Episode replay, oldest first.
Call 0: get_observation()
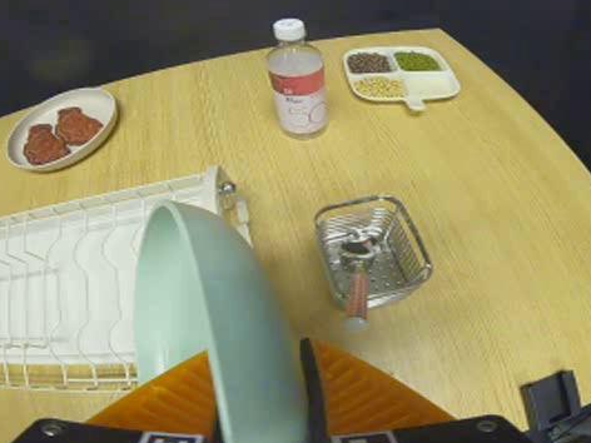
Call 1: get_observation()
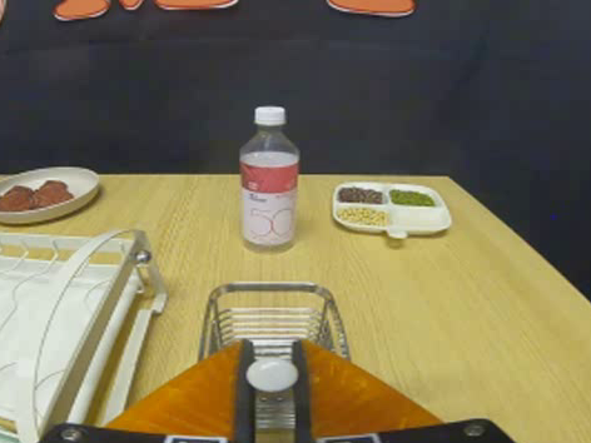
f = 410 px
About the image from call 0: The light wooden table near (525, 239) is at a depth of 409 mm.
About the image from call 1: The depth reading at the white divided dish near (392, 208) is 510 mm.
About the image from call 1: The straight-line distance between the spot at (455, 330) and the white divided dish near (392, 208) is 215 mm.
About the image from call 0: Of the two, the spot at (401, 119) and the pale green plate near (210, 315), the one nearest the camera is the pale green plate near (210, 315).
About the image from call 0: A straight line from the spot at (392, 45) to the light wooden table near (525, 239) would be 378 mm long.
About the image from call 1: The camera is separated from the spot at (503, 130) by 732 mm.
